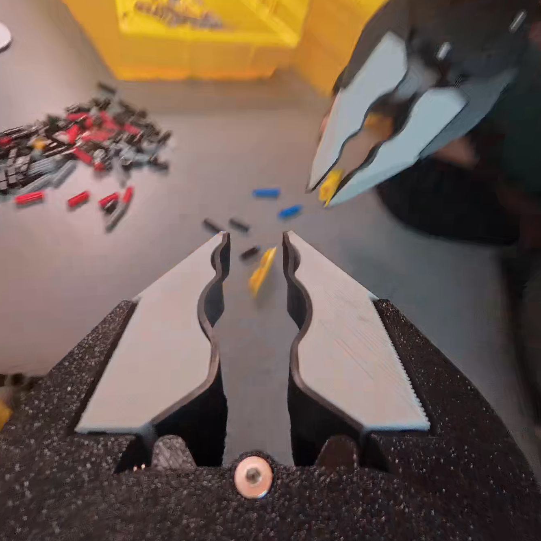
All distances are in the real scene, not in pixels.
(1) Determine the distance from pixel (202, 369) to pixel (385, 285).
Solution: 22.4 cm
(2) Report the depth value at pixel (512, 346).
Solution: 28.1 cm
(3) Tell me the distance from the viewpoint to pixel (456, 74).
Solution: 20.2 cm
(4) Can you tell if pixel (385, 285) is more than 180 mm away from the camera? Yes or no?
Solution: yes
